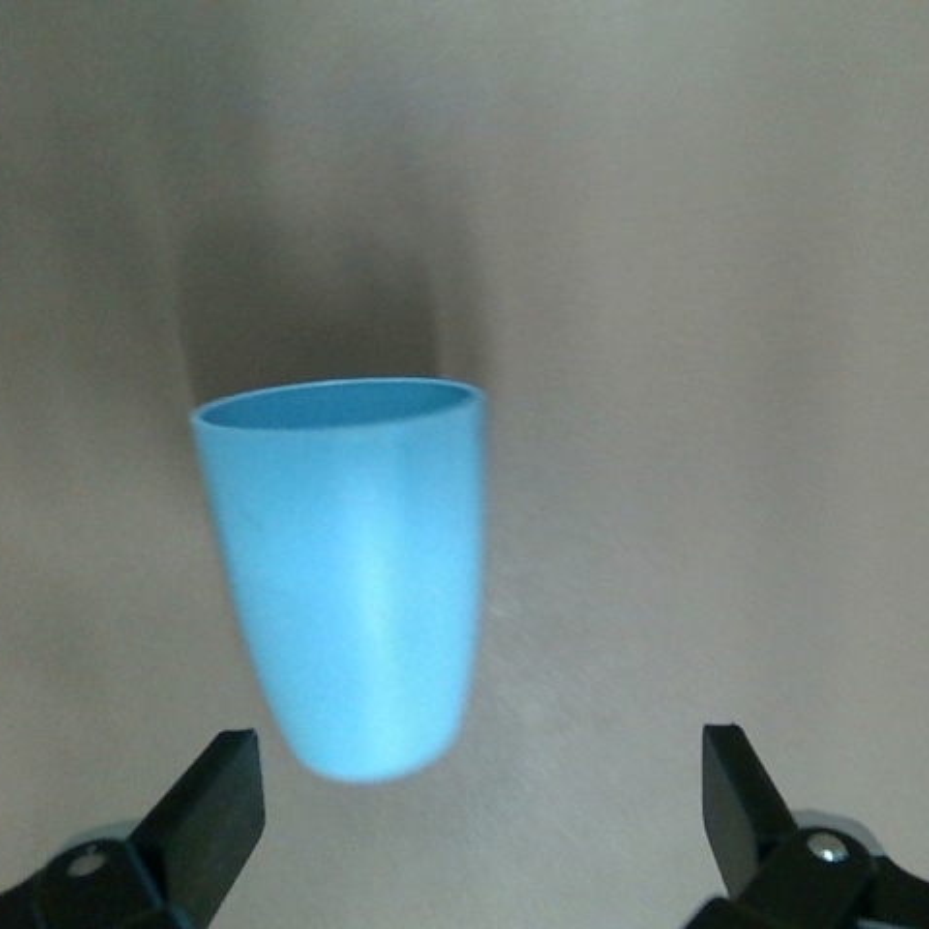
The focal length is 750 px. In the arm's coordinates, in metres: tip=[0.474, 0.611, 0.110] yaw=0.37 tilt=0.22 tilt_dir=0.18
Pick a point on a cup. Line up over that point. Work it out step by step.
Cup: at (345, 484)
Spot straight below the gripper: (460, 665)
Gap right in the picture ≈ -0.027 m
Gap up in the picture ≈ 0.054 m
Picture right, in the arm's axes = (cos(yaw), sin(yaw)) = (cos(0.37), sin(0.37)) = (0.932, 0.362)
Picture up, in the arm's axes = (-sin(yaw), cos(yaw)) = (-0.362, 0.932)
Move = gap right * picture right + gap up * picture up = -0.027 * (0.932, 0.362) + 0.054 * (-0.362, 0.932) = (-0.045, 0.041) m
Target = tip + move = (0.474, 0.611) + (-0.045, 0.041) = (0.429, 0.652) m
Length of the move = sqrt((-0.045)^2 + 0.041^2) = 0.061 m
Lined up to begin with (within 0.02 m)? 0.061 >= 0.02, so no
